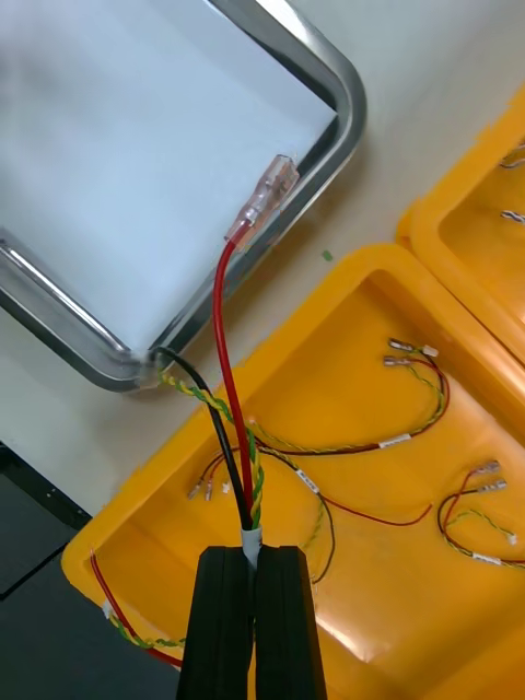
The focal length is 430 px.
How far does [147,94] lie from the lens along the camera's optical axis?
0.281 meters

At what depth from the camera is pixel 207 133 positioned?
0.932 feet

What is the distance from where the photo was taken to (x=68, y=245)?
30.7 centimetres

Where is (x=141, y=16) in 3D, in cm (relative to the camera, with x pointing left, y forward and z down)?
(7.1, 27.2, -21.2)

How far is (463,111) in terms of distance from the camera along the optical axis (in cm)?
27.5

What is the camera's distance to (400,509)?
0.334 m

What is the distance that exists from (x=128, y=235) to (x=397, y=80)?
0.204 m

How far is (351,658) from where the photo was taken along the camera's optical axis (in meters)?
0.368

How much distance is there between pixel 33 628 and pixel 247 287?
94.2 centimetres

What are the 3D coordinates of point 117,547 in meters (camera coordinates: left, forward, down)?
(0.103, 0.326, 0.150)

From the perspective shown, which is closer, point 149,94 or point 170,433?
point 149,94

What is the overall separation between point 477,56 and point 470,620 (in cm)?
41.9

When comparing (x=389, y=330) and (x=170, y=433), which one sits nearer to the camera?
(x=389, y=330)

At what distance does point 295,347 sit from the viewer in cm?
24.7

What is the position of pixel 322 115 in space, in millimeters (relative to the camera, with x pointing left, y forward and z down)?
(-44, 272, -149)

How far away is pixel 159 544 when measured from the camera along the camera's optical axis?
354 millimetres

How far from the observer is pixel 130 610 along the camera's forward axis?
11.69 inches

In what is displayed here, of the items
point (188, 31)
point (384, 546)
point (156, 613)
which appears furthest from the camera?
point (384, 546)

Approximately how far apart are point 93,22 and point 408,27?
0.200m

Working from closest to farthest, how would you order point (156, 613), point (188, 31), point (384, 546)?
point (188, 31), point (156, 613), point (384, 546)

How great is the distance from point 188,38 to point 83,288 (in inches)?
7.05

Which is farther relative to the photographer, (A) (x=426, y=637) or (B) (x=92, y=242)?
(A) (x=426, y=637)

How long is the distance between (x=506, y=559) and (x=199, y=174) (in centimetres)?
37.3
